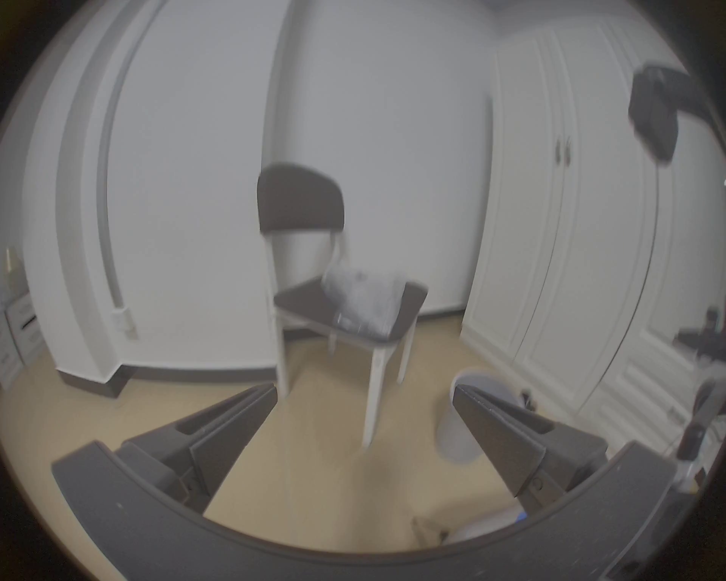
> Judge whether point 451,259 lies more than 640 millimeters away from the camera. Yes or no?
yes
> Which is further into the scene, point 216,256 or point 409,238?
point 409,238
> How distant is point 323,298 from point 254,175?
428 millimeters
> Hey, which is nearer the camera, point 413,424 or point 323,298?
point 323,298
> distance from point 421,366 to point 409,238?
672 millimeters
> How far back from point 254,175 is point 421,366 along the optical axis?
420 millimeters
